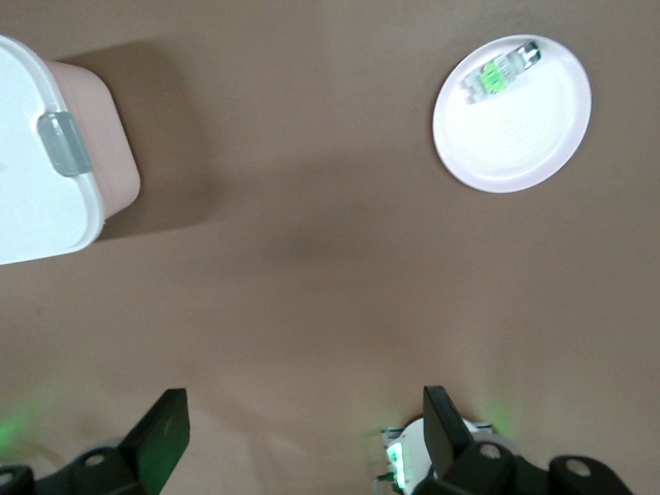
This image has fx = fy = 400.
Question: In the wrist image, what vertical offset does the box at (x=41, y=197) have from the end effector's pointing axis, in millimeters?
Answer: 85 mm up.

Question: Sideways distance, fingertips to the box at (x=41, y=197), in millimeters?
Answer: 317 mm to the left.

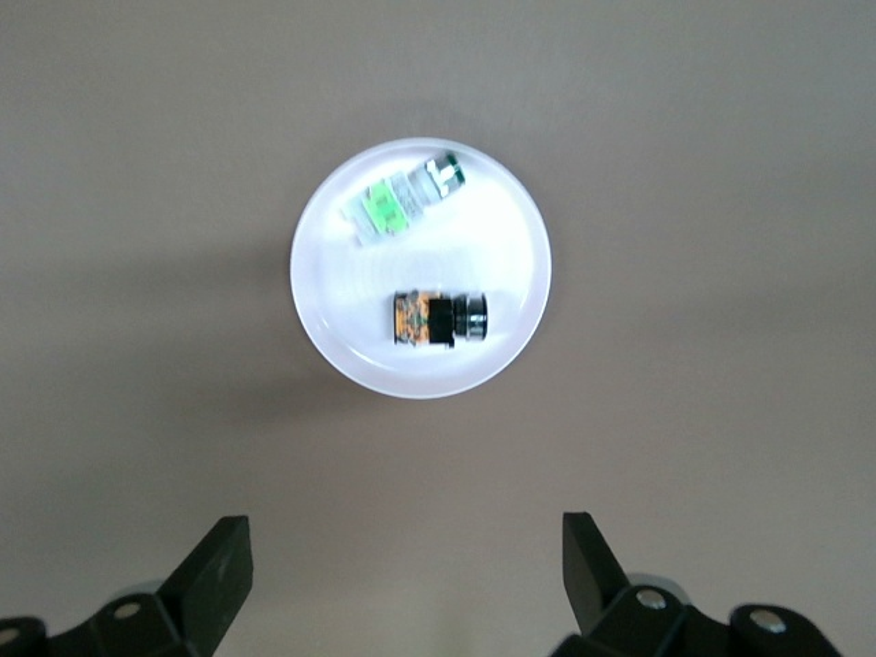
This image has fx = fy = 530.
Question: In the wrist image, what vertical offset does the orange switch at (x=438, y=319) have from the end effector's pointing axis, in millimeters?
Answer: 43 mm up.

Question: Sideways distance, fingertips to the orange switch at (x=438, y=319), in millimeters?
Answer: 11 mm to the right.

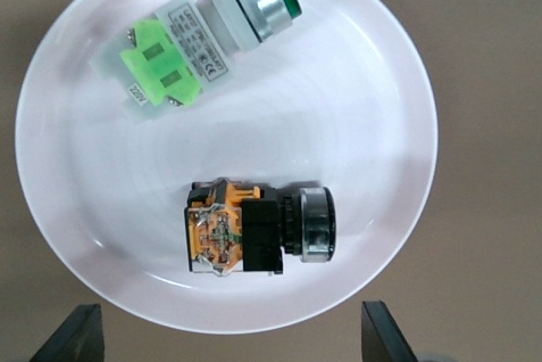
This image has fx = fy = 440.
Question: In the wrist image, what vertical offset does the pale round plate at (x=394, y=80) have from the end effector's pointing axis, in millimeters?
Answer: 86 mm up.

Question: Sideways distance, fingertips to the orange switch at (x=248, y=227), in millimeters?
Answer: 6 mm to the right.

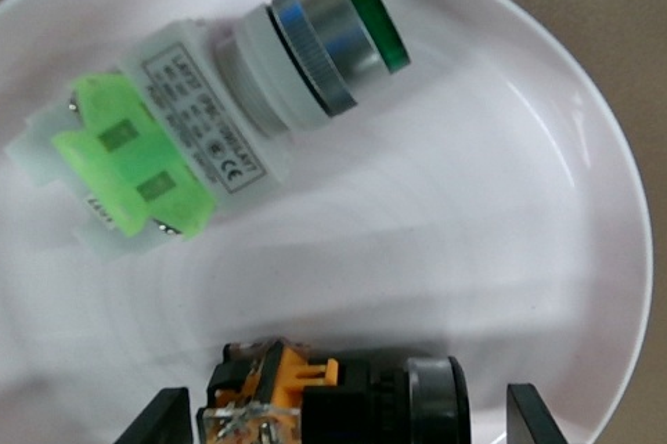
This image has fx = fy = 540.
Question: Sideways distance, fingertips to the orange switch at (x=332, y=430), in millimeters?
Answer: 2 mm to the left.

